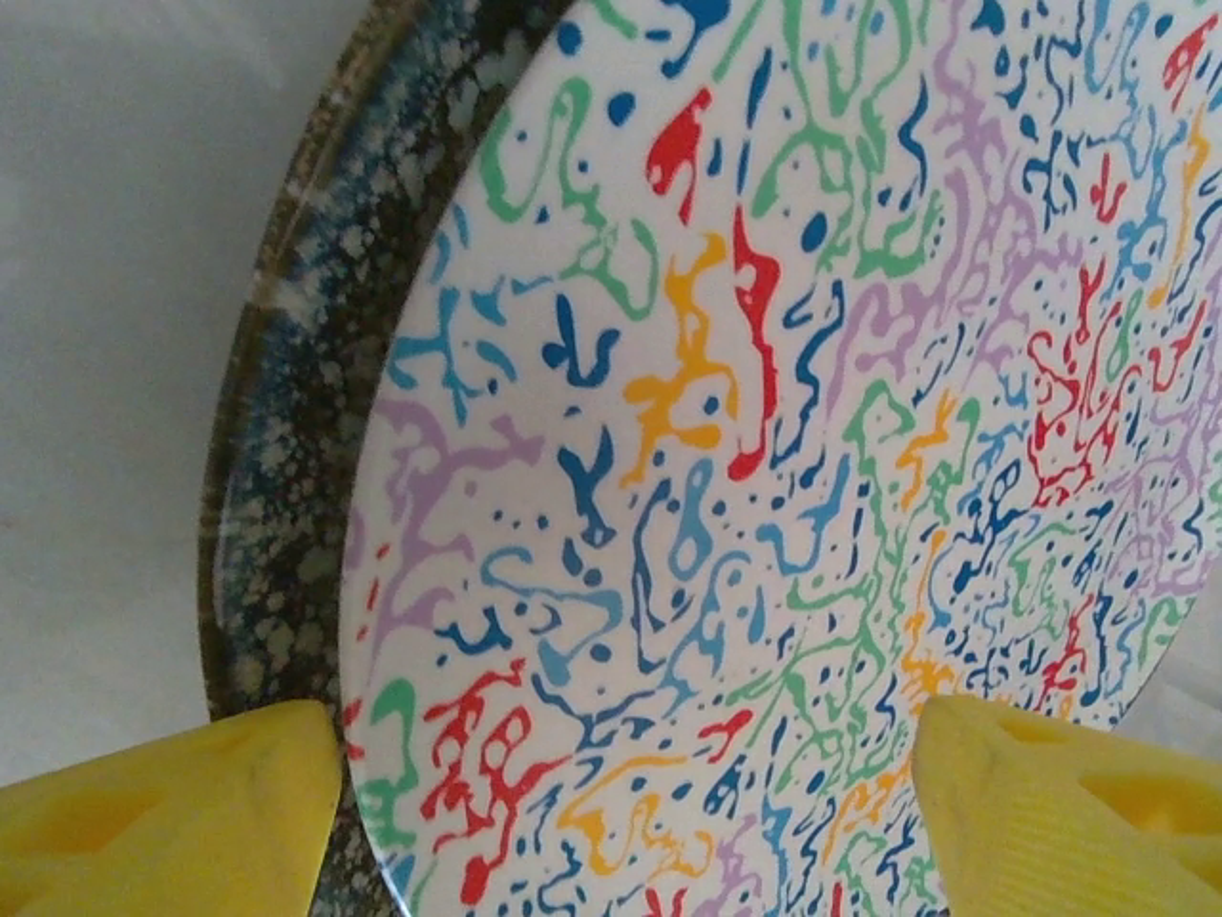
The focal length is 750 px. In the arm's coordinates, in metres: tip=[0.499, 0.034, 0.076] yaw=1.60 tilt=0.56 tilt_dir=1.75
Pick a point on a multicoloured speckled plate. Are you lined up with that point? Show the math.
Multicoloured speckled plate: pixel (795, 419)
Going straight down, the gripper lands at: (538, 640)
Offset right in the picture ~ 0.049 m
Offset up in the picture ~ 0.027 m
Picture right, in the arm's axes = (cos(yaw), sin(yaw)) = (cos(1.60), sin(1.60)) = (-0.029, 1.000)
Picture up, in the arm's axes = (-sin(yaw), cos(yaw)) = (-1.000, -0.029)
Move = offset right * picture right + offset up * picture up = 0.049 * (-0.029, 1.000) + 0.027 * (-1.000, -0.029) = (-0.028, 0.048) m
Goal = tip + move = (0.499, 0.034) + (-0.028, 0.048) = (0.471, 0.082) m
Distance to move = sqrt((-0.028)**2 + 0.048**2) = 0.056 m
Lined up (within 0.02 m)? 0.056 >= 0.02, so no
